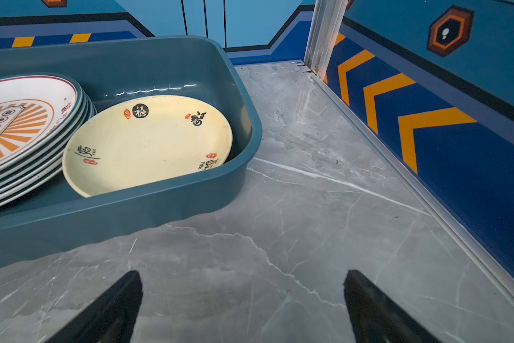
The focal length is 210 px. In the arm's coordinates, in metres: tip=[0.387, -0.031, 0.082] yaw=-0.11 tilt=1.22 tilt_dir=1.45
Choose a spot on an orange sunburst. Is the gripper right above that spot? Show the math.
Orange sunburst: pixel (1, 127)
Spot straight below the gripper: (238, 313)
Offset right in the picture ~ -0.239 m
Offset up in the picture ~ 0.142 m
Picture right, in the arm's axes = (cos(yaw), sin(yaw)) = (cos(-0.11), sin(-0.11)) = (0.994, -0.110)
Picture up, in the arm's axes = (-sin(yaw), cos(yaw)) = (0.110, 0.994)
Move = offset right * picture right + offset up * picture up = -0.239 * (0.994, -0.110) + 0.142 * (0.110, 0.994) = (-0.222, 0.167) m
New position = tip + move = (0.387, -0.031) + (-0.222, 0.167) = (0.165, 0.136) m
Length of the move = sqrt((-0.222)**2 + 0.167**2) = 0.278 m
Lined up (within 0.02 m)? 0.278 >= 0.02, so no
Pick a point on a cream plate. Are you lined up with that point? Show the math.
Cream plate: pixel (148, 143)
Spot straight below the gripper: (238, 313)
Offset right in the picture ~ -0.098 m
Offset up in the picture ~ 0.142 m
Picture right, in the arm's axes = (cos(yaw), sin(yaw)) = (cos(-0.11), sin(-0.11)) = (0.994, -0.110)
Picture up, in the arm's axes = (-sin(yaw), cos(yaw)) = (0.110, 0.994)
Move = offset right * picture right + offset up * picture up = -0.098 * (0.994, -0.110) + 0.142 * (0.110, 0.994) = (-0.082, 0.152) m
New position = tip + move = (0.387, -0.031) + (-0.082, 0.152) = (0.305, 0.121) m
Length of the move = sqrt((-0.082)**2 + 0.152**2) = 0.173 m
Lined up (within 0.02 m)? 0.173 >= 0.02, so no
